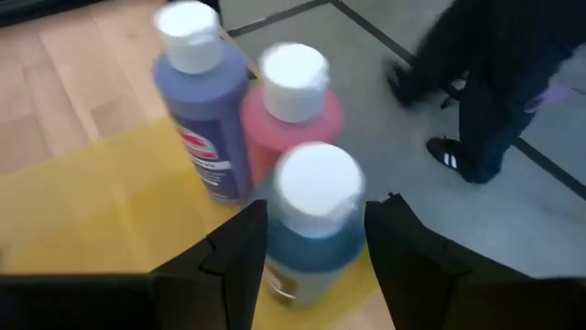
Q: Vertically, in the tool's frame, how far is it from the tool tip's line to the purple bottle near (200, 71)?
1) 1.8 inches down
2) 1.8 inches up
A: 2
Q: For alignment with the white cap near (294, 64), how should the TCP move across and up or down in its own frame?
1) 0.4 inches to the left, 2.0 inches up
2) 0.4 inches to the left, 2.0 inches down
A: 1
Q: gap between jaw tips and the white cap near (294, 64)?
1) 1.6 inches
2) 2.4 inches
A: 2
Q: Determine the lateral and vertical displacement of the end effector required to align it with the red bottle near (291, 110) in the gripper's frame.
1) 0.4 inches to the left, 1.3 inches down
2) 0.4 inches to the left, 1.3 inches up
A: 2
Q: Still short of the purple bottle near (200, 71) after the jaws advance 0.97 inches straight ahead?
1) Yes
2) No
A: 1
